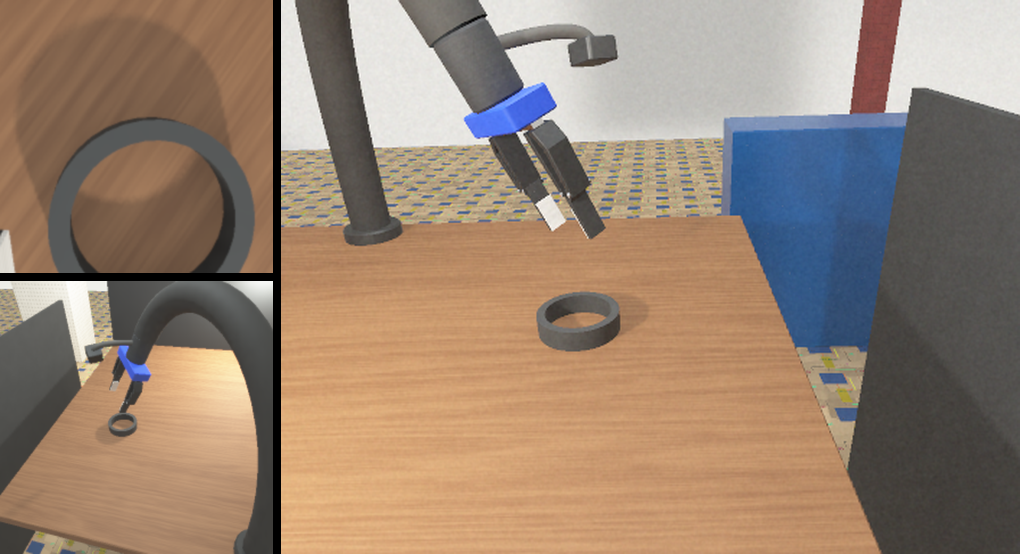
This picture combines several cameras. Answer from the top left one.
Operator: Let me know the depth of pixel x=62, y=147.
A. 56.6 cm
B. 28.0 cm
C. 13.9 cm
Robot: B
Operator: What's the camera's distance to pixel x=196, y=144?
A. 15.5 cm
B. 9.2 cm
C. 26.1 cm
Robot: C
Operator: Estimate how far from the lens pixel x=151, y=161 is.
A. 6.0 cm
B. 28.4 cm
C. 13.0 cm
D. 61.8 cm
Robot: B
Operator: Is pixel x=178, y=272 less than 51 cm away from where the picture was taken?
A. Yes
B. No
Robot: A
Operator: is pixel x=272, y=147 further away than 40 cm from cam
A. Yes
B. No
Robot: B
